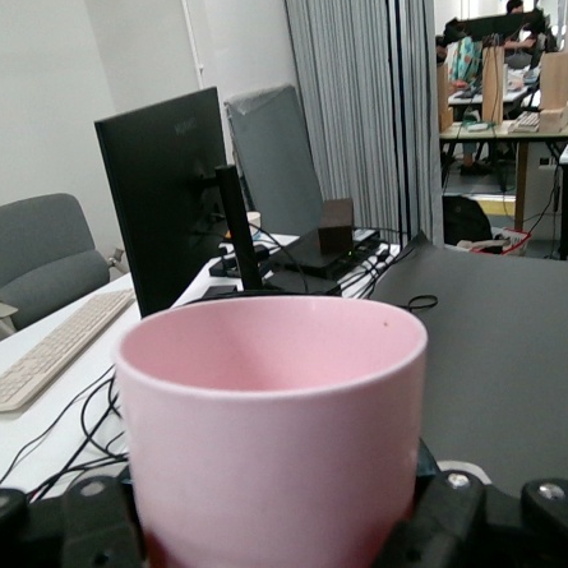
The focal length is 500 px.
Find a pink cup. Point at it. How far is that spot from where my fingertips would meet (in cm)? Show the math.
Where the fingertips would meet: at (292, 454), depth ≈ 16.4 cm
Pink cup: at (272, 409), depth ≈ 7.7 cm
Ahead = object depth - fingertip depth = 7.7 - 16.4 = -8.7 cm
Right of the fingertips ≈ 0.2 cm
Down from the fingertips ≈ -4.0 cm
Straight-line distance = √(ahead² + right² + down²) = √((-8.7)² + 0.2² + (-4.0)²) = 9.6 cm
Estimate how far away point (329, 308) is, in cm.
12.7
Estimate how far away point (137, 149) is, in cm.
74.2
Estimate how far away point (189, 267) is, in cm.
91.5
